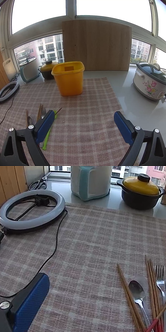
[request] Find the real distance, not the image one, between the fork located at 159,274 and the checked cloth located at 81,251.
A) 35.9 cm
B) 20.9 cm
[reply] B
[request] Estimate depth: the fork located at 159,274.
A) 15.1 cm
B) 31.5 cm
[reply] B
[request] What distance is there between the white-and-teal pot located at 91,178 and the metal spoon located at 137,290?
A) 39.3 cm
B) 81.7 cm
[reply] A
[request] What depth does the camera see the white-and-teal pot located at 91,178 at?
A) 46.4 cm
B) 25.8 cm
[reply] A
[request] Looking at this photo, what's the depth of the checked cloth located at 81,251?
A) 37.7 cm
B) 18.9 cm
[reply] A
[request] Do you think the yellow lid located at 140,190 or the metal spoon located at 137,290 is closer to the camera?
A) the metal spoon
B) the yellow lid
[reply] A
